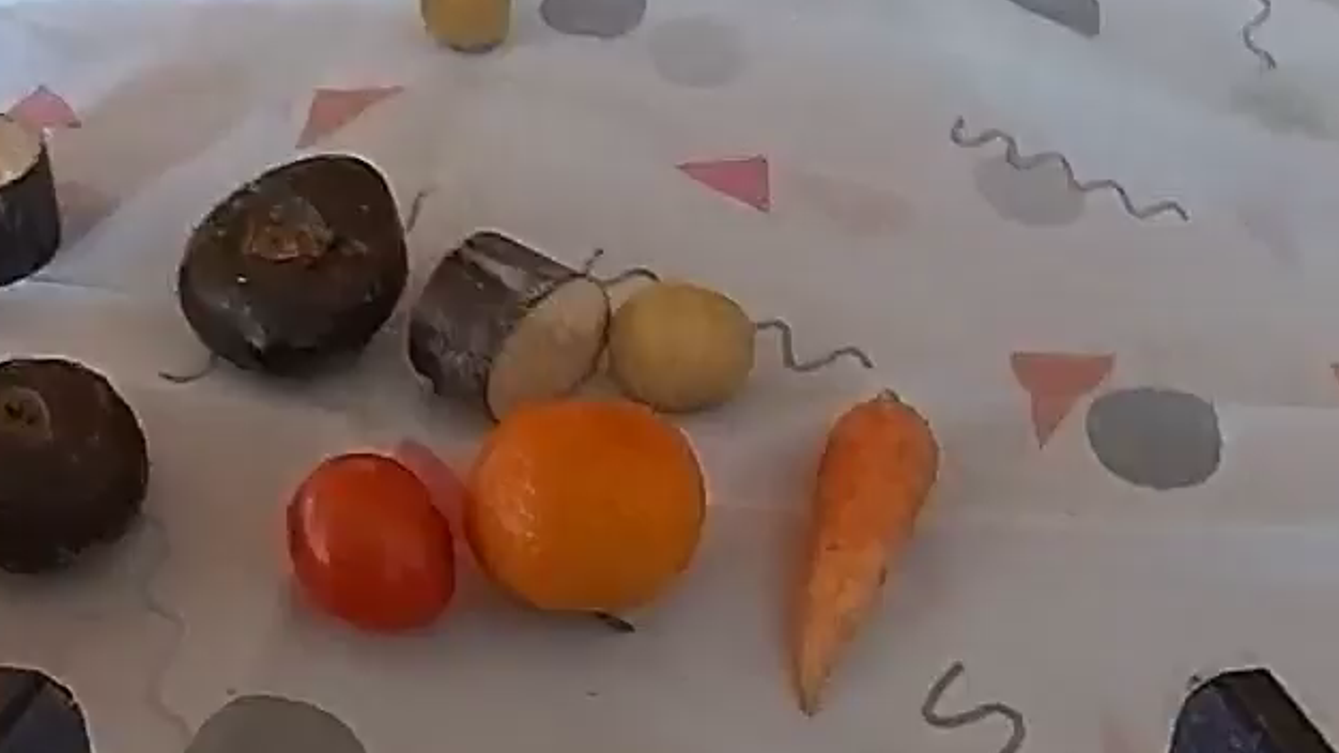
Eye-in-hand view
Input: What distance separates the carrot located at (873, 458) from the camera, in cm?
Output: It's 23 centimeters away.
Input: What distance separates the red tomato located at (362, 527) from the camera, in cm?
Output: It's 21 centimeters away.
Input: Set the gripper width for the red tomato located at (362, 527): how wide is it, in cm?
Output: I'd estimate 3 centimeters.
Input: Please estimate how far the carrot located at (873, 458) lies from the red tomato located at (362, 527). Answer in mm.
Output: Close to 91 millimeters.
